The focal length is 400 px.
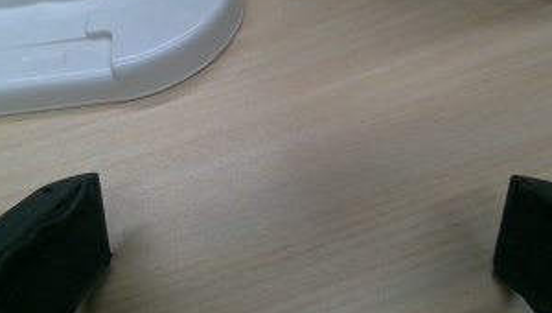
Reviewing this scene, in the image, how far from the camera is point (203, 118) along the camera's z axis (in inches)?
4.61

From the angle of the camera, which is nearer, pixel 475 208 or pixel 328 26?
pixel 475 208

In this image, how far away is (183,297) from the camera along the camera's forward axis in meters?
0.09

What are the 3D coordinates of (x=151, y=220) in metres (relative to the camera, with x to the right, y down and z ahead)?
(-0.032, 0.017, 0.103)

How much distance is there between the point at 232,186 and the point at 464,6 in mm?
102

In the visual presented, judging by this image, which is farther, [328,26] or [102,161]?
[328,26]

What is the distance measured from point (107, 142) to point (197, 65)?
3.5cm

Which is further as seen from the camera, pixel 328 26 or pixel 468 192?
pixel 328 26

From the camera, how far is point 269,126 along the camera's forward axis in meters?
0.12

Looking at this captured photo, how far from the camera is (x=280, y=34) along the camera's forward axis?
0.434 feet

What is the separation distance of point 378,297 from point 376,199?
25 millimetres

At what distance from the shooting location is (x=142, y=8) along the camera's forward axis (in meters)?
0.12

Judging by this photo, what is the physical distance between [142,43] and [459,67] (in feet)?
0.32

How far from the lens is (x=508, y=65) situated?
0.422ft

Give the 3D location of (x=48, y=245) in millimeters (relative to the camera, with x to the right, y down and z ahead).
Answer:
(-38, 15, 65)

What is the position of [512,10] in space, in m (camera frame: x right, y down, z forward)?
(0.081, -0.050, 0.139)

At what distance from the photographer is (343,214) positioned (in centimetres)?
10.5

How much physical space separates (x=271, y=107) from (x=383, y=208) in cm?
4.3

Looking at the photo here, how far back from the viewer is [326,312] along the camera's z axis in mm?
94

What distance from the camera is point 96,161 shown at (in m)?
0.11

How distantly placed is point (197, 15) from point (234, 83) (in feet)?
0.07
